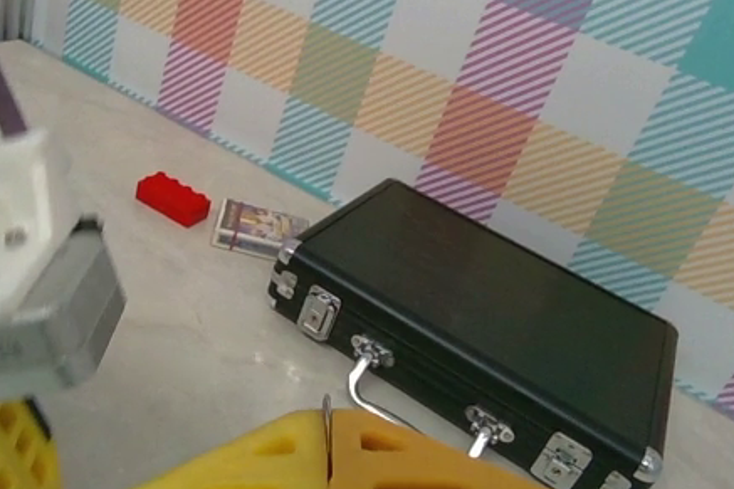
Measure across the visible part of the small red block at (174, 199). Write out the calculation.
Actual size ≈ 6.9 cm
Opposite edges: (141, 181), (206, 217)
Size in pixels = √((206 − 141)² + (217 − 181)²) = 74 px
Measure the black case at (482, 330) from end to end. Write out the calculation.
Actual size ≈ 28.9 cm
Opposite edges: (309, 228), (664, 437)
Size in pixels = √((664 − 309)² + (437 − 228)²) = 412 px
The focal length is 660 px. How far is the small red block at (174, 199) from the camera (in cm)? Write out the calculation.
Depth = focal length × actual size / size in pixels = 660 × 6.9 / 74 = 61.5 cm
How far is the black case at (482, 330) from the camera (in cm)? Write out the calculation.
Depth = focal length × actual size / size in pixels = 660 × 28.9 / 412 = 46.3 cm
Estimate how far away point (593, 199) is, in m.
0.630
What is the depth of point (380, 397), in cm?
48.1
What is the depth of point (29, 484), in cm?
21.9
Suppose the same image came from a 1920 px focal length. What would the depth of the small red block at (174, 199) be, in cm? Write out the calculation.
Depth = focal length × actual size / size in pixels = 1920 × 6.9 / 74 = 179.0 cm
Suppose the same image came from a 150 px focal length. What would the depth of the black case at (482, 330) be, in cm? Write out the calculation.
Depth = focal length × actual size / size in pixels = 150 × 28.9 / 412 = 10.5 cm
